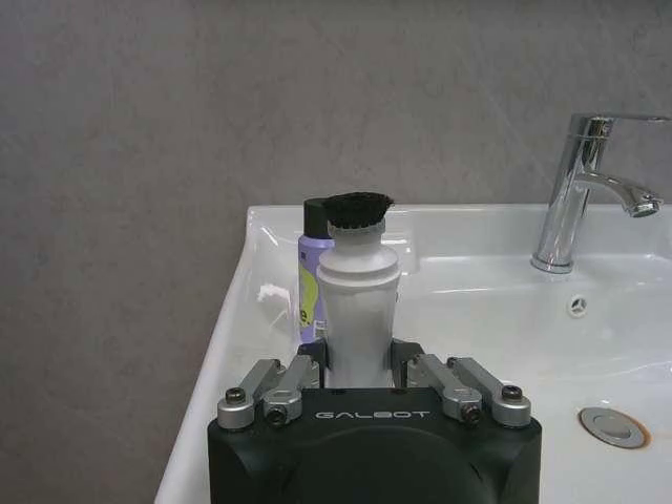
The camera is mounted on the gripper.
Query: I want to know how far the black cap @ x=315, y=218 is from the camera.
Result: It's about 317 millimeters away.
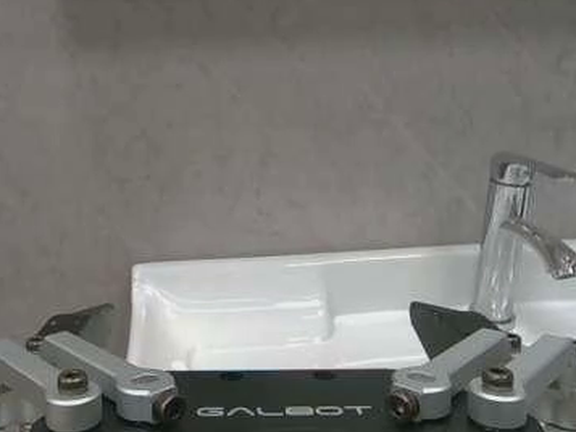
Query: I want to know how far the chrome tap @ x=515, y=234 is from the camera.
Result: It's about 661 millimeters away.
